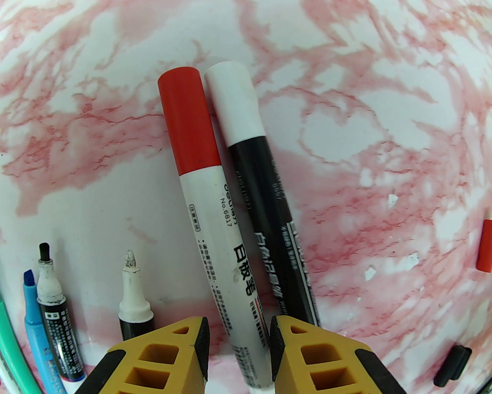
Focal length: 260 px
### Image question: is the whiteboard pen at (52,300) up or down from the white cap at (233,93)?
down

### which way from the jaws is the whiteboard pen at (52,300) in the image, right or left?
left

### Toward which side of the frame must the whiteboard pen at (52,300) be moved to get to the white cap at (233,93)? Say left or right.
right

